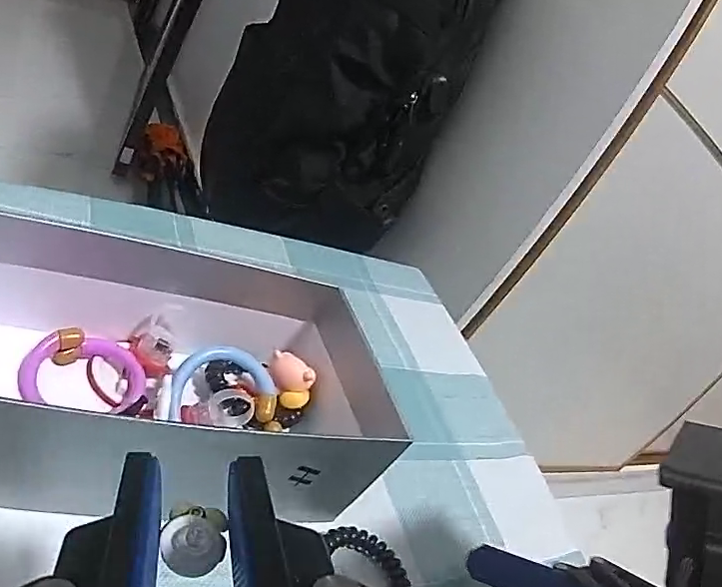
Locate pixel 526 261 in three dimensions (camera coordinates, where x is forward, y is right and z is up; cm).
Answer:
(57.3, 16.0, 3.1)

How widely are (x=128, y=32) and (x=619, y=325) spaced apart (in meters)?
1.868

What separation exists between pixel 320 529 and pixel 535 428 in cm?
67.1

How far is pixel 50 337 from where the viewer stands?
0.775 feet

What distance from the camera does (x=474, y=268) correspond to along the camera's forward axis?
594 millimetres

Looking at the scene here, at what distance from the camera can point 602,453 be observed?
109.4 centimetres

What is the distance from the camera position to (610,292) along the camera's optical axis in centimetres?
67.3

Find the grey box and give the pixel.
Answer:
[162, 445]

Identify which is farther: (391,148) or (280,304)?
(391,148)

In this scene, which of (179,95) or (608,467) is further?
(179,95)

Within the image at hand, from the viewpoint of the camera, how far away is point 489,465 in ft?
1.228

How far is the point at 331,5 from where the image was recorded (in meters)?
0.565

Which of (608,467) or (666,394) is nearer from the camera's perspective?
(666,394)

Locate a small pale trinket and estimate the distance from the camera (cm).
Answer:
[189,542], 10.7 cm

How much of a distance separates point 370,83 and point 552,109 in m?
0.171

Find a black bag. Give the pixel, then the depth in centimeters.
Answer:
[361,66], 53.9 centimeters

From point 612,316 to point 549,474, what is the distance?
1.470 feet

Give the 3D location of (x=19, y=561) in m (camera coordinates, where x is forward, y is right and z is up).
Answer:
(0.172, -0.112, -0.093)

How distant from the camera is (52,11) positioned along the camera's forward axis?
173.3cm

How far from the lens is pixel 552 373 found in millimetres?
759
